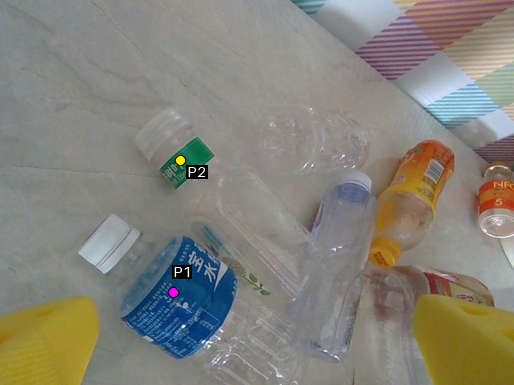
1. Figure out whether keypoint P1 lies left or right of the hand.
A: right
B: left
B
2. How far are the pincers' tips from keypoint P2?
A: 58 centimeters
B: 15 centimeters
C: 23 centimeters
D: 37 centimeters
B
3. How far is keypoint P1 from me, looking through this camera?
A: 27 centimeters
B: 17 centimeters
B
